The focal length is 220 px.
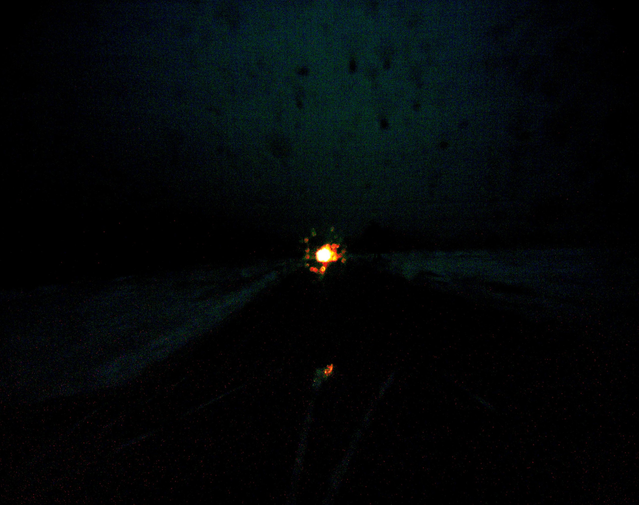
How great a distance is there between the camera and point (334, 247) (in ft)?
203

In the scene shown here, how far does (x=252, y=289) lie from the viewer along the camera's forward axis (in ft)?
41.2

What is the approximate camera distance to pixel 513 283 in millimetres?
10425

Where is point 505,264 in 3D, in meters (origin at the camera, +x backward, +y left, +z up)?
(-19.18, -15.82, -0.83)

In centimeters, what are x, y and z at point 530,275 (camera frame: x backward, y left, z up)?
(-1267, -1185, -114)

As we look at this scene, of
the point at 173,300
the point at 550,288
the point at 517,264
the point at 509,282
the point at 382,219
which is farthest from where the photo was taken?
the point at 382,219

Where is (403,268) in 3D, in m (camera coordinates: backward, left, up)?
(-22.71, -8.37, -1.33)

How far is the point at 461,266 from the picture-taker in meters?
20.3

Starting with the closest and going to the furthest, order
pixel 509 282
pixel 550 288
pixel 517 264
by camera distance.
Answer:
pixel 550 288, pixel 509 282, pixel 517 264

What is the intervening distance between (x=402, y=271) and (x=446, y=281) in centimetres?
780

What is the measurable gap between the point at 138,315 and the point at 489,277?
1719 centimetres

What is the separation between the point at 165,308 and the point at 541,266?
78.6ft

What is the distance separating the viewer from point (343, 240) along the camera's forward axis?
202 feet

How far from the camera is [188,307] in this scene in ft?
31.4

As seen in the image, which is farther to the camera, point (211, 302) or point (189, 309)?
point (211, 302)

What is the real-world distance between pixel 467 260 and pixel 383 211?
37.8ft

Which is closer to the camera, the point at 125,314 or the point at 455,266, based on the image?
the point at 125,314

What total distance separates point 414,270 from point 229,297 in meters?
15.5

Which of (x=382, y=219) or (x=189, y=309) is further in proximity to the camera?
(x=382, y=219)

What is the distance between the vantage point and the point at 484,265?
20112 mm

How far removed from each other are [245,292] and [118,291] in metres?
13.5

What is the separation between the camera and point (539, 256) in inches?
949

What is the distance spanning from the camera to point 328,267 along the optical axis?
2521 centimetres
